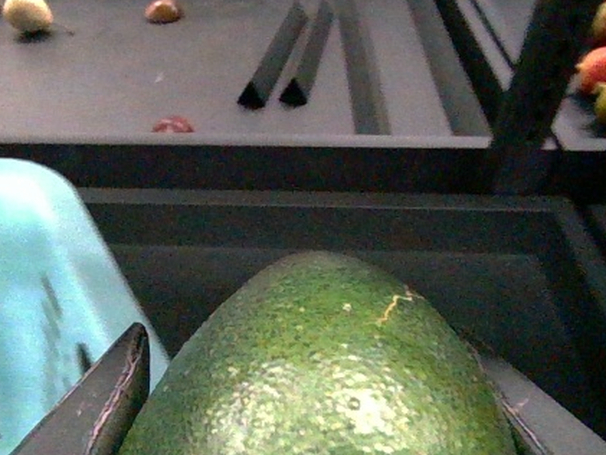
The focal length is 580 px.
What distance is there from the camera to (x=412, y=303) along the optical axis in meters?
0.080

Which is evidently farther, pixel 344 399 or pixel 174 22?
pixel 174 22

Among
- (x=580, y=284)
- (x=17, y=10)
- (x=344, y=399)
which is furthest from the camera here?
(x=17, y=10)

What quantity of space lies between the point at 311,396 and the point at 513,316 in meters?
0.619

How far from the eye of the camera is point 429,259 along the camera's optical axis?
0.687 metres

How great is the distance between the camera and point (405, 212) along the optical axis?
65.8cm

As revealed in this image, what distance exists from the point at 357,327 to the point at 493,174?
64.8 centimetres

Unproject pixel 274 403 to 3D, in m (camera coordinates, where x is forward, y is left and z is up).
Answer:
(0.063, 0.003, -0.019)

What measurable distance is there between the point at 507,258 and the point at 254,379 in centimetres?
67.7

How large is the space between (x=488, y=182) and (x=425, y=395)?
26.01 inches

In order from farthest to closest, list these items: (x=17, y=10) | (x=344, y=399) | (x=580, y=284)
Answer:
(x=17, y=10) > (x=580, y=284) > (x=344, y=399)

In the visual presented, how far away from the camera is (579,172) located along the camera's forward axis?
741 mm

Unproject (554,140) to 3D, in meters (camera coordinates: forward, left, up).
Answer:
(0.748, -0.314, 0.110)

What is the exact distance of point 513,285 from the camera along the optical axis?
2.189ft

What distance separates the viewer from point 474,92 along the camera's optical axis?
903 mm

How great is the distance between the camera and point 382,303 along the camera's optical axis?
76 mm

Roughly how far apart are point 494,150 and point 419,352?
64.2cm

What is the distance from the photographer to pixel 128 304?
195 millimetres

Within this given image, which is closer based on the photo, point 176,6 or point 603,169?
point 603,169

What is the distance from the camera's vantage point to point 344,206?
2.143ft

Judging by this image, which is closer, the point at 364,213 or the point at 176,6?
the point at 364,213

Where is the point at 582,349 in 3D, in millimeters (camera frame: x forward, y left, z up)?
(594, -274, -120)
